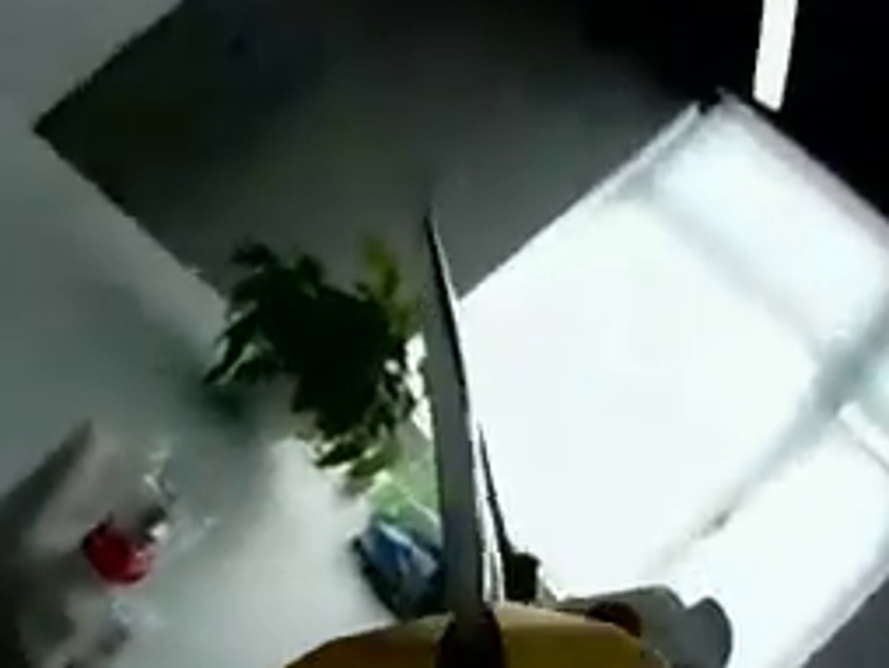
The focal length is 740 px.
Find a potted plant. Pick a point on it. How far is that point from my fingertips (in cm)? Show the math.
Where the fingertips would meet: pixel (418, 558), depth ~ 12.4 cm
Potted plant: pixel (327, 340), depth ~ 107.7 cm
Ahead = object depth - fingertip depth = 107.7 - 12.4 = 95.3 cm
Right of the fingertips ~ -15.3 cm
Down from the fingertips ~ 5.0 cm
Straight-line distance = sqrt(ahead**2 + right**2 + down**2) = sqrt(95.3**2 + (-15.3)**2 + 5.0**2) = 96.6 cm
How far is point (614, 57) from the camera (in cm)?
310.4
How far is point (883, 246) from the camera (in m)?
2.527
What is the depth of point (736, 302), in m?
2.596
